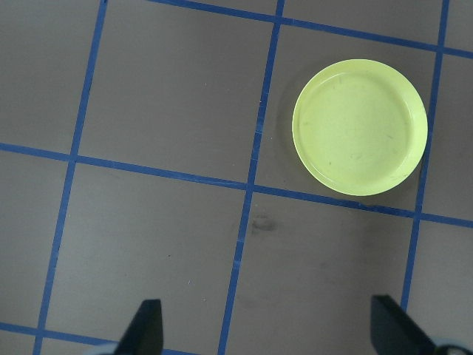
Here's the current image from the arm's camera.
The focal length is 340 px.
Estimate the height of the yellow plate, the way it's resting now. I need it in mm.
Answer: about 15 millimetres
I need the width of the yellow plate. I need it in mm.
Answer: about 184 millimetres
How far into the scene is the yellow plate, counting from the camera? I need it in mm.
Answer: about 474 millimetres
